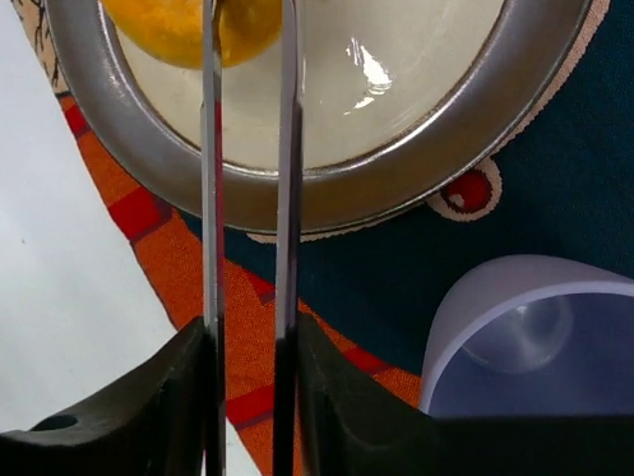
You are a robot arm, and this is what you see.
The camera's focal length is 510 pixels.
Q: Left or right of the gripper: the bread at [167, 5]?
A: Should be left.
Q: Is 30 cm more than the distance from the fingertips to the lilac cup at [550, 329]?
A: Yep
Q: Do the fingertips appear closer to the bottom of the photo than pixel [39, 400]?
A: Nope.
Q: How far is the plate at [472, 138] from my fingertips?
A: The plate at [472, 138] is 4 in away.
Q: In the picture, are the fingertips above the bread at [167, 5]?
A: Nope.
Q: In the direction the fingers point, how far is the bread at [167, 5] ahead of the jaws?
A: About 3 in along the axis.
